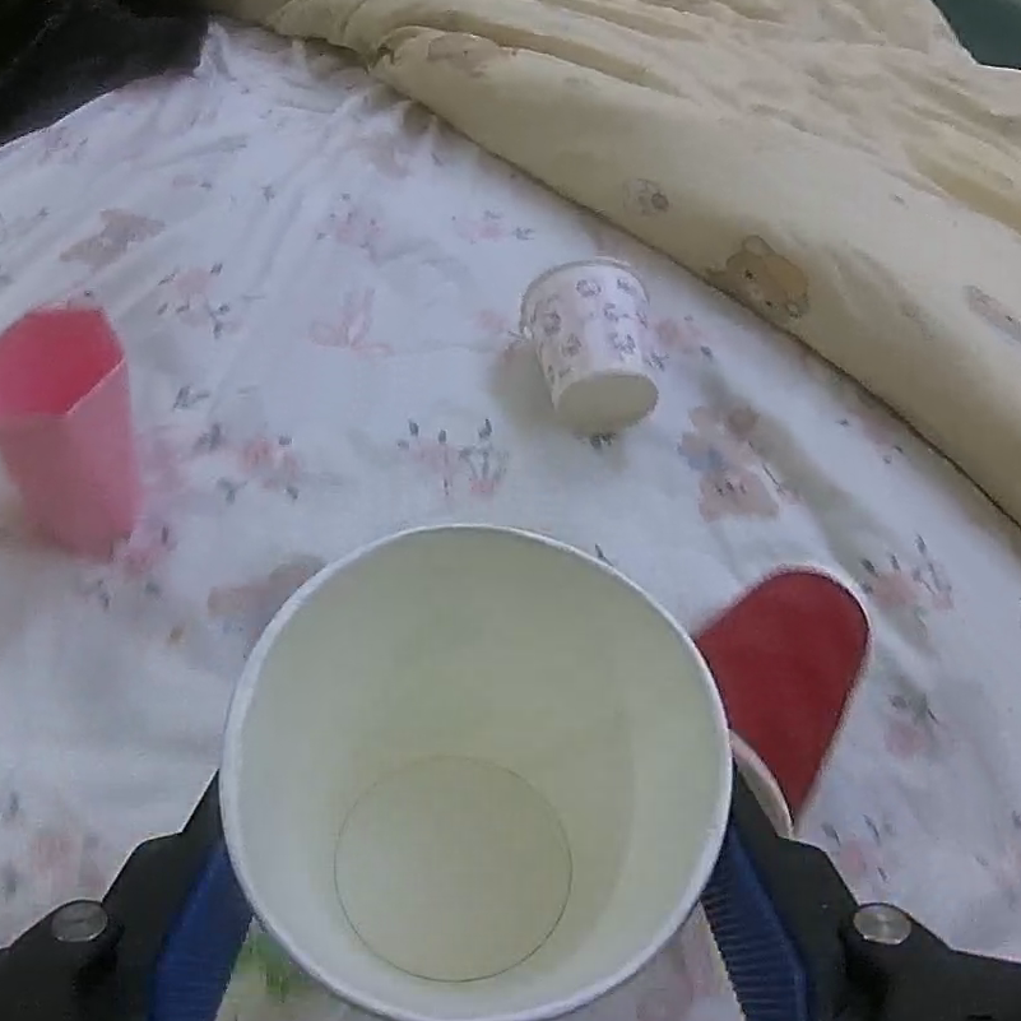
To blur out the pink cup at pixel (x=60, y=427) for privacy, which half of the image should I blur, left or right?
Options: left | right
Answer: left
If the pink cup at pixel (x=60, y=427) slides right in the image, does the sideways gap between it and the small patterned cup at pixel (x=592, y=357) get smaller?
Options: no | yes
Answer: yes
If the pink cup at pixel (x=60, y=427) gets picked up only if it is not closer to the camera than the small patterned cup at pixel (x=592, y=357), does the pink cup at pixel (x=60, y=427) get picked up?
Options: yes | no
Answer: no
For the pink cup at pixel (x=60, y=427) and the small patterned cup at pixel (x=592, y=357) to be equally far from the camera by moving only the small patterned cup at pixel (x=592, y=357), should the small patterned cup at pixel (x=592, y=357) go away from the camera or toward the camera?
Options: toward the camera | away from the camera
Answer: toward the camera
